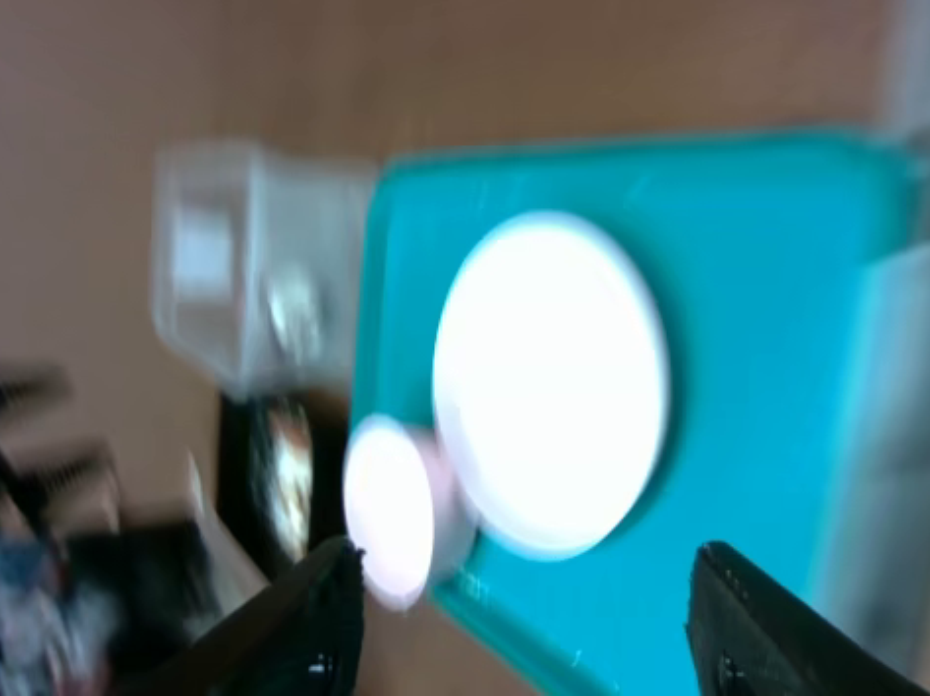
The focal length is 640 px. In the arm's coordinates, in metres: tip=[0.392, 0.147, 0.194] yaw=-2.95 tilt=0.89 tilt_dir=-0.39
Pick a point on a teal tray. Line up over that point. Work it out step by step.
Teal tray: pixel (754, 221)
Going straight down, the gripper lands at: (913, 441)
Gap right in the image ≈ -0.063 m
Gap up in the image ≈ 0.089 m
Image right, in the arm's axes = (cos(yaw), sin(yaw)) = (cos(-2.95), sin(-2.95)) = (-0.982, -0.190)
Image up, in the arm's axes = (-sin(yaw), cos(yaw)) = (0.190, -0.982)
Move = gap right × image right + gap up × image up = -0.063 × (-0.982, -0.190) + 0.089 × (0.190, -0.982) = (0.079, -0.075) m
Goal = tip + move = (0.392, 0.147) + (0.079, -0.075) = (0.471, 0.072) m
Distance to move = √(0.079² + (-0.075)²) = 0.109 m
Lined up before the move (within 0.02 m)? 0.109 ≥ 0.02, so no
